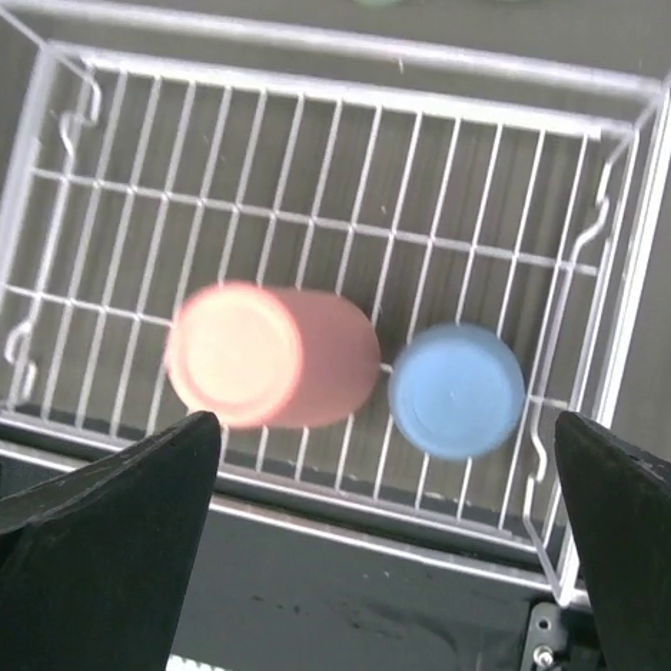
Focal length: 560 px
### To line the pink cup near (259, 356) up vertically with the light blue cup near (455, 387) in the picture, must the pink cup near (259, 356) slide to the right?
yes

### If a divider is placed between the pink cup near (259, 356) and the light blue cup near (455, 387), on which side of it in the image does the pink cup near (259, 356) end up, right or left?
left

